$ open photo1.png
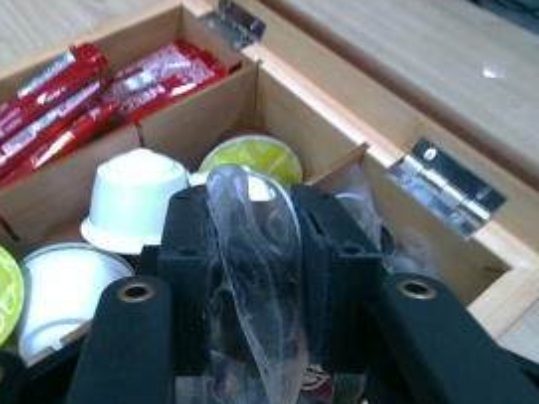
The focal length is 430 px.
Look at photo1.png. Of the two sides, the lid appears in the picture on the right.
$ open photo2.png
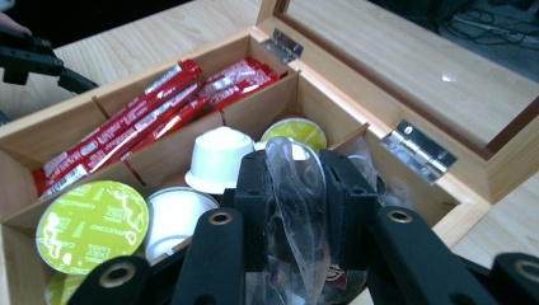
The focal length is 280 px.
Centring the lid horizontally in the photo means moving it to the left.
